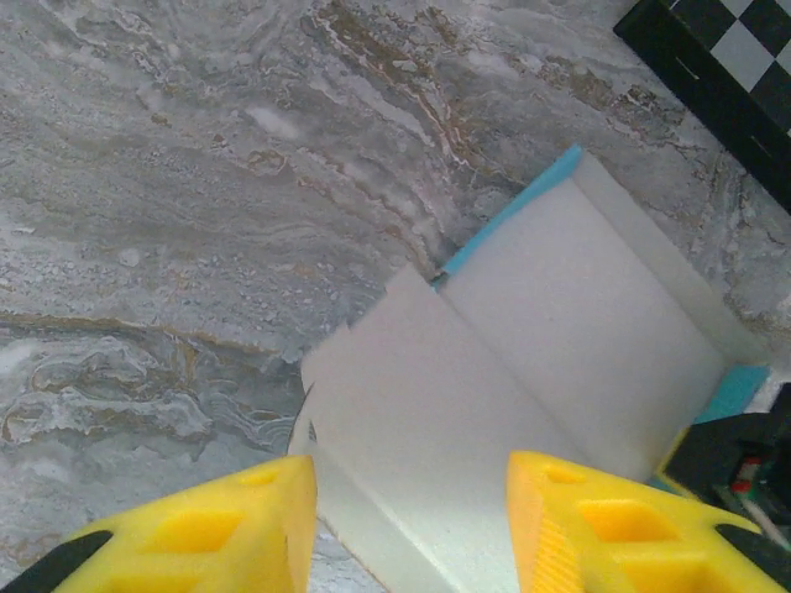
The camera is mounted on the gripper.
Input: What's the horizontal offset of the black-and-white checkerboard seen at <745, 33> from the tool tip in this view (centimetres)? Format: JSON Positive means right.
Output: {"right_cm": 23.9}
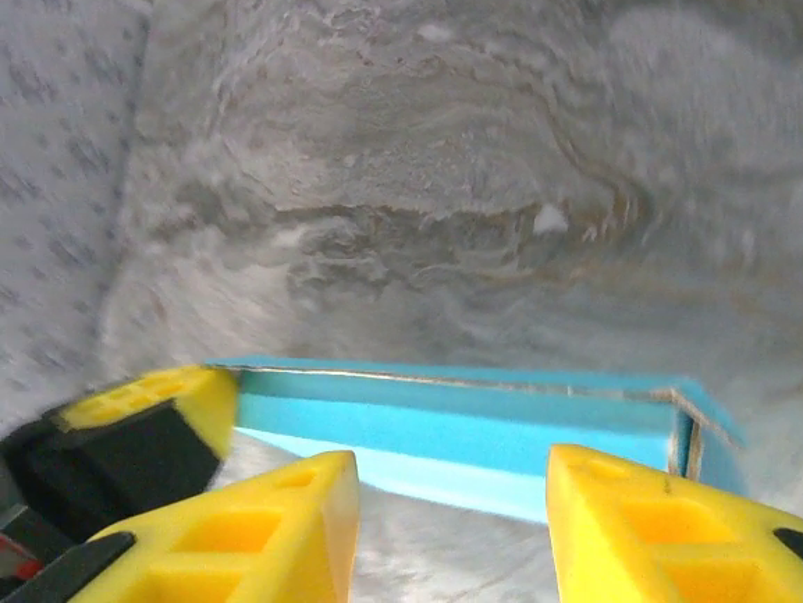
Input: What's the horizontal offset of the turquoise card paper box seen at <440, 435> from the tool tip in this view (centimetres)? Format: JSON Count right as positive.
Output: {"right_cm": -0.3}
